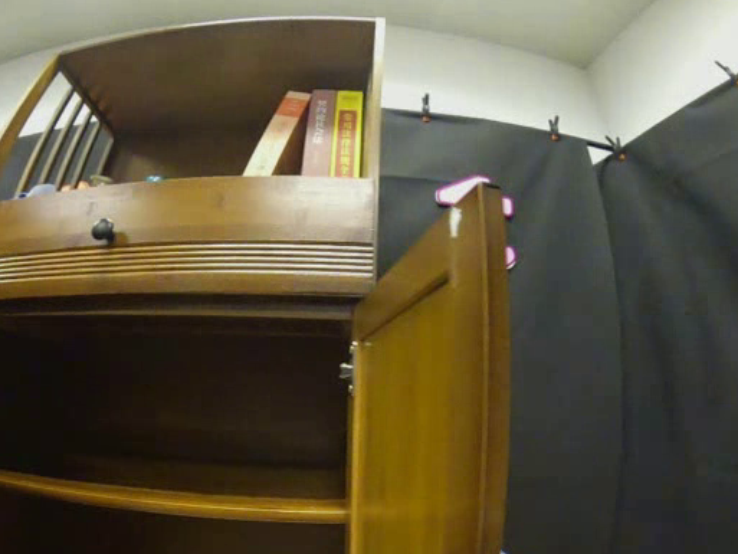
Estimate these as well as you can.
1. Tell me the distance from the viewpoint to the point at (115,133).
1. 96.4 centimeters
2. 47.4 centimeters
1
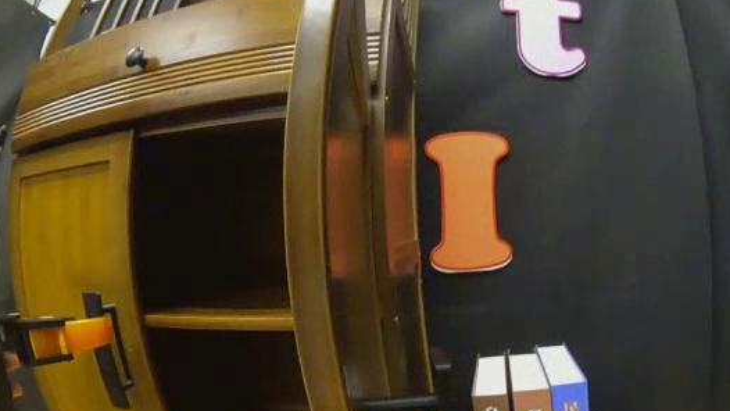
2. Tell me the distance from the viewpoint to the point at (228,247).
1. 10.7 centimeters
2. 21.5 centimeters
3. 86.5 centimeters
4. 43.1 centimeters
3
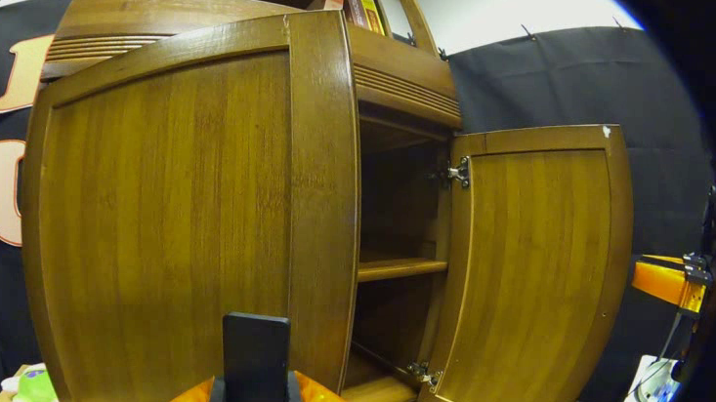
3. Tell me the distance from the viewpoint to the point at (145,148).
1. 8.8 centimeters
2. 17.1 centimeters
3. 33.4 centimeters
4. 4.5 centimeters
2
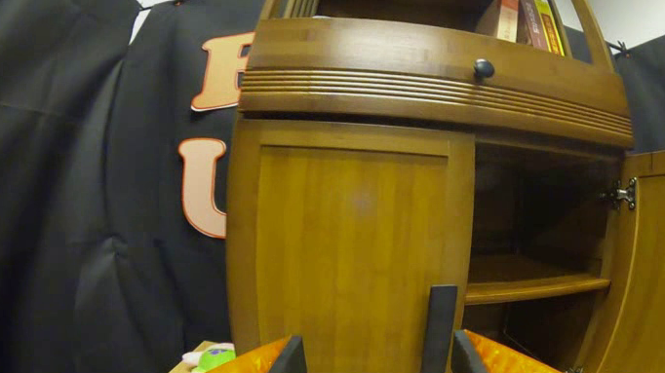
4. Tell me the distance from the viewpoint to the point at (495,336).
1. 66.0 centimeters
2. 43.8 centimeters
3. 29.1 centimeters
1
